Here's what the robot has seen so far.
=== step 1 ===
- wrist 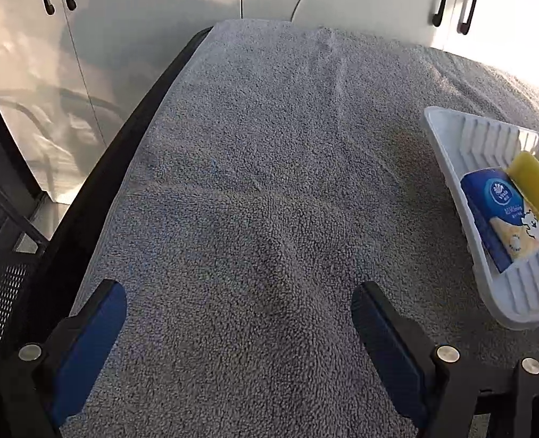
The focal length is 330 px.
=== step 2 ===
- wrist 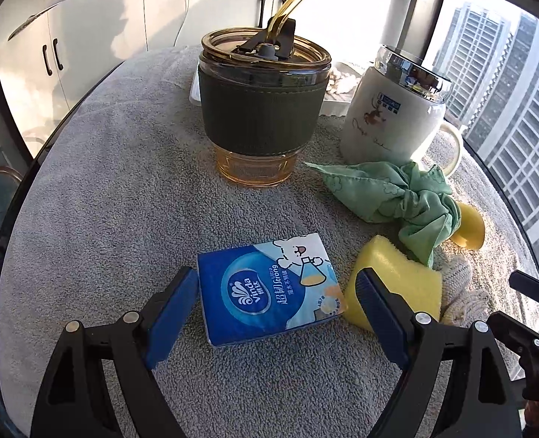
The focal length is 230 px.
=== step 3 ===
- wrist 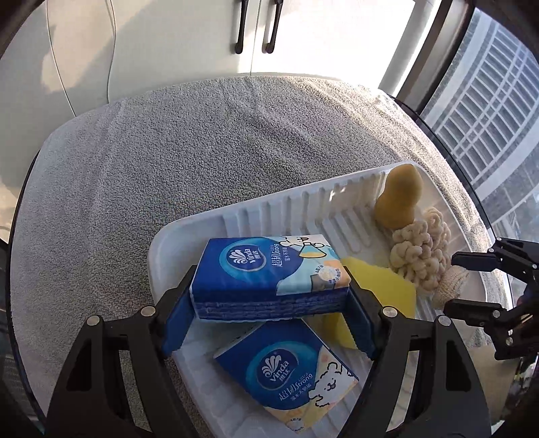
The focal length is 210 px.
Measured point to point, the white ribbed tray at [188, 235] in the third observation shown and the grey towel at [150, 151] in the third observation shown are 120 mm apart.
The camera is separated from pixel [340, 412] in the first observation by 138 mm.
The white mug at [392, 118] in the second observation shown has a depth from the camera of 151 mm.
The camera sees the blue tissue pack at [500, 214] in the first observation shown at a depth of 184 mm.
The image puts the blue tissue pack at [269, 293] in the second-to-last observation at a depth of 113 mm.
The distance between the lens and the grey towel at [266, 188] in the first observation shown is 222 mm.
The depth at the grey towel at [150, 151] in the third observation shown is 180 mm.
